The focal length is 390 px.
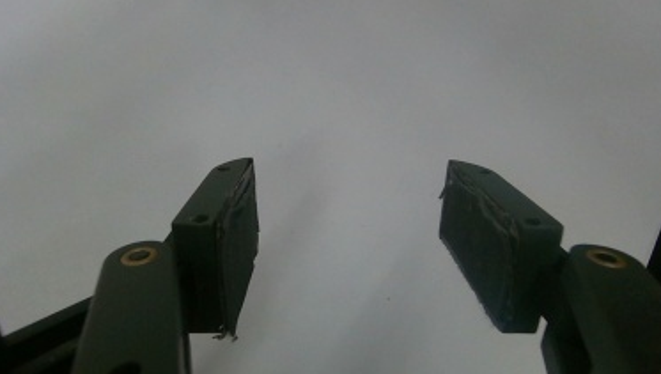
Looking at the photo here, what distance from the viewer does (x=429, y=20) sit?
0.712 ft

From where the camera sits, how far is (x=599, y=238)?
0.198m

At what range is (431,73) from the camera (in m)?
0.204

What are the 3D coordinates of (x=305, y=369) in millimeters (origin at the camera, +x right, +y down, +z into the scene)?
(-9, 67, 138)

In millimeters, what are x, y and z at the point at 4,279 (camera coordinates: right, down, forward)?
(-107, 30, 123)

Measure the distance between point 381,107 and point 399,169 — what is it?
0.033 m

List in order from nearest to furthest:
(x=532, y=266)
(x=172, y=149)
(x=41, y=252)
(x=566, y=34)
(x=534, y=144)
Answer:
(x=532, y=266), (x=41, y=252), (x=172, y=149), (x=534, y=144), (x=566, y=34)

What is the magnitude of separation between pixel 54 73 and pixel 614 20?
0.331 metres

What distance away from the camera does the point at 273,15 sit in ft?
0.619

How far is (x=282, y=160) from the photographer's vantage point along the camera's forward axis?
0.164 meters

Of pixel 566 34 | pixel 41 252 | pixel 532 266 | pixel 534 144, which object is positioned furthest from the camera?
pixel 566 34

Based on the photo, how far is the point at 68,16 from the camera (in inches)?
6.28

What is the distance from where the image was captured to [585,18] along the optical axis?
25.8 centimetres

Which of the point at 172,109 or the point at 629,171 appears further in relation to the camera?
the point at 629,171

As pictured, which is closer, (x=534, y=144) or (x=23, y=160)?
(x=23, y=160)

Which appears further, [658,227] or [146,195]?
[658,227]

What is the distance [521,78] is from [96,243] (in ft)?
0.742

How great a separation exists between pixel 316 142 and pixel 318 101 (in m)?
0.021

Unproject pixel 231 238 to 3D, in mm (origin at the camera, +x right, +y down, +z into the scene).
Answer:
(-21, 11, 82)

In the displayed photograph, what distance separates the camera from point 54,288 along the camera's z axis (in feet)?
0.412

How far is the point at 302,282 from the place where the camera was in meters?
0.149

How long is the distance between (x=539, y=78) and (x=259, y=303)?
0.201 meters

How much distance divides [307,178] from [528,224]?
10.2cm
